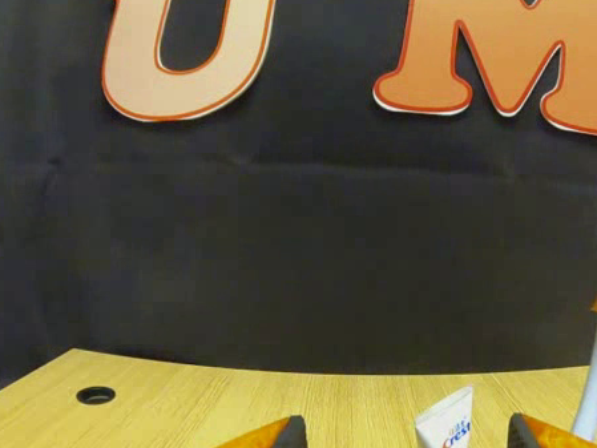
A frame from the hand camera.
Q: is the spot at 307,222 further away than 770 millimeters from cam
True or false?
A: false
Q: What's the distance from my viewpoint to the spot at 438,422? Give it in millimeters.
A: ~186 millimeters
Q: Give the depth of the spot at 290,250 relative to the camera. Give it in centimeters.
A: ~57.9 centimeters
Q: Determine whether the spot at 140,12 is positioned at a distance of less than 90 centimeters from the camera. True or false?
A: true
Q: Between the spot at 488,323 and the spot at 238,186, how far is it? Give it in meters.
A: ~0.415 meters
